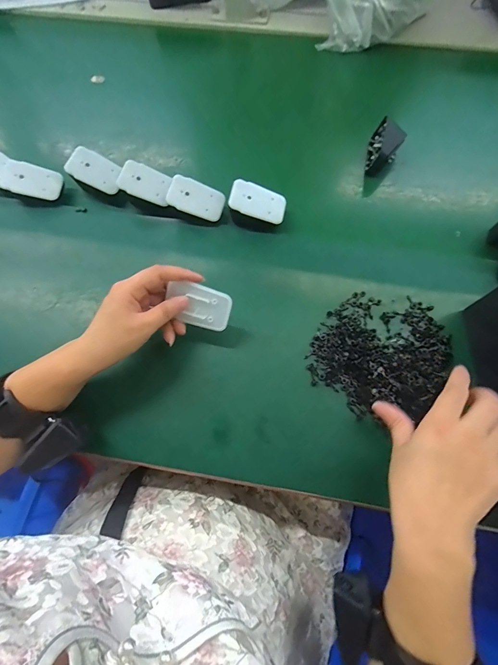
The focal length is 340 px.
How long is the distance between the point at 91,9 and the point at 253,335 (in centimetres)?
63.8

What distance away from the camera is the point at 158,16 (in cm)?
57.0

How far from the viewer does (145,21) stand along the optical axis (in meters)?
0.575

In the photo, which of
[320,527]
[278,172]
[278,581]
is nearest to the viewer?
[278,581]

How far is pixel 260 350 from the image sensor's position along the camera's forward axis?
0.386 meters

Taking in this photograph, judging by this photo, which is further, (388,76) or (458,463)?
(388,76)

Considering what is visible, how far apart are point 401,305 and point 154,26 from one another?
2.031 ft

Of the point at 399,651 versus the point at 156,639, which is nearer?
the point at 156,639

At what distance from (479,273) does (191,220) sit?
36.1cm

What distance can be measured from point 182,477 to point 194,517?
0.225ft

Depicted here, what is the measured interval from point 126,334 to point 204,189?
0.723ft

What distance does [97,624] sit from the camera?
18.9 centimetres

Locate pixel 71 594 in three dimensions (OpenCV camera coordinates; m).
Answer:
(-0.105, 0.156, 0.200)

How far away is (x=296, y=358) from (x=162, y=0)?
0.631 meters

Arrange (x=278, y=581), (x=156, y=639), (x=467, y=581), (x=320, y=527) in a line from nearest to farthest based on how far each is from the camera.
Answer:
(x=156, y=639), (x=467, y=581), (x=278, y=581), (x=320, y=527)

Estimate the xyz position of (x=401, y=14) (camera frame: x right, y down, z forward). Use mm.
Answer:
(217, -453, 479)

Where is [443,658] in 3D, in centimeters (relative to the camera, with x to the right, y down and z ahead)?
(13.2, 22.1, 22.8)

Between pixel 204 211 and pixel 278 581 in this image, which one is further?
pixel 204 211

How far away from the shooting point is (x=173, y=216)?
435 millimetres

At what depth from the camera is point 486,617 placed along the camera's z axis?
0.558 m

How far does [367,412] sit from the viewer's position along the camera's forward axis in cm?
35.8

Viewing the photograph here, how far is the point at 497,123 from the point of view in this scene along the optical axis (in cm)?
58.4

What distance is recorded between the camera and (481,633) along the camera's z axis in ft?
1.764
